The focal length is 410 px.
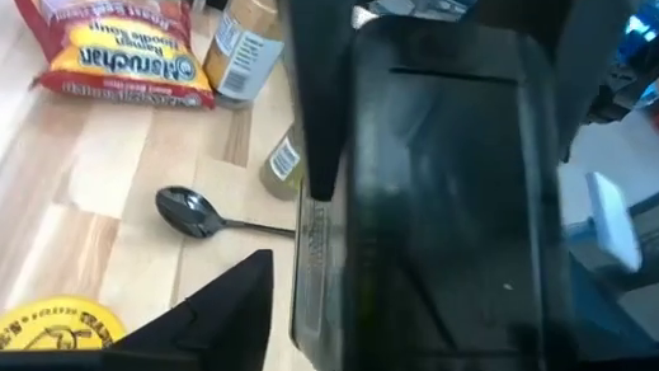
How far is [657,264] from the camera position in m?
1.073

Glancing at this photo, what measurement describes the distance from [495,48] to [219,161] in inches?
12.46

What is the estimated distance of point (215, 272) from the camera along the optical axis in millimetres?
298

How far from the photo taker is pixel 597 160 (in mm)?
3176

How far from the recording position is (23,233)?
0.246 meters

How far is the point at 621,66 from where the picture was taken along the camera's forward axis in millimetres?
566

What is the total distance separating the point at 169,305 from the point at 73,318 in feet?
0.427

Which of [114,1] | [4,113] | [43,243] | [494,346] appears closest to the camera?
[494,346]

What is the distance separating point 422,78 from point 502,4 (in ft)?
0.134

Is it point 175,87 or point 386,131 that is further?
point 175,87

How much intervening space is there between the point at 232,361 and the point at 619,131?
4.681 meters

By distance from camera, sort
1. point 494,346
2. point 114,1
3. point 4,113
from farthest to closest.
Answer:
1. point 114,1
2. point 4,113
3. point 494,346

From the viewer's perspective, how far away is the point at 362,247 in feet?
0.165

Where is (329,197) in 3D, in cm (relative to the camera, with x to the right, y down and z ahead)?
(0.0, 0.2, 6.7)

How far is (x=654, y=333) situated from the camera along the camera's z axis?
1128 mm

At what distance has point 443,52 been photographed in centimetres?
6.1

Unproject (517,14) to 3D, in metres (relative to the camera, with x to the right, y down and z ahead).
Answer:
(0.035, -0.032, 0.079)

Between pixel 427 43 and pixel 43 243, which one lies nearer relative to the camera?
pixel 427 43

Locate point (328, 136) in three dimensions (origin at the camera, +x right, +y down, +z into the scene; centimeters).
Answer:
(0.0, -0.8, 6.6)

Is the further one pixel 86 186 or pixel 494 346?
pixel 86 186

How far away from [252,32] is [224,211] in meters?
0.148

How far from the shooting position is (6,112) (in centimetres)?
28.2

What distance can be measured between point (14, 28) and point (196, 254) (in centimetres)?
23.7
